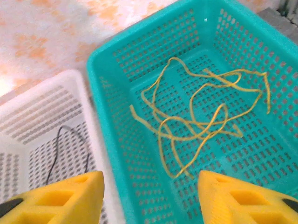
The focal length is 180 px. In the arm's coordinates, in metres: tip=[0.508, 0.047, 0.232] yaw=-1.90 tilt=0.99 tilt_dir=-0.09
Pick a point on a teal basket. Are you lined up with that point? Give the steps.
Teal basket: pixel (106, 140)
Where the gripper would land if it went straight down: (198, 197)
Offset right in the image ~ -0.099 m
Offset up in the image ~ 0.066 m
Image right, in the arm's axes = (cos(yaw), sin(yaw)) = (cos(-1.90), sin(-1.90)) = (-0.323, -0.946)
Image up, in the arm's axes = (-sin(yaw), cos(yaw)) = (0.946, -0.323)
Move = offset right * image right + offset up * image up = -0.099 * (-0.323, -0.946) + 0.066 * (0.946, -0.323) = (0.094, 0.072) m
Goal = tip + move = (0.508, 0.047) + (0.094, 0.072) = (0.602, 0.119) m
Length of the move = sqrt(0.094**2 + 0.072**2) = 0.118 m
Lined up (within 0.02 m)? 0.118 >= 0.02, so no
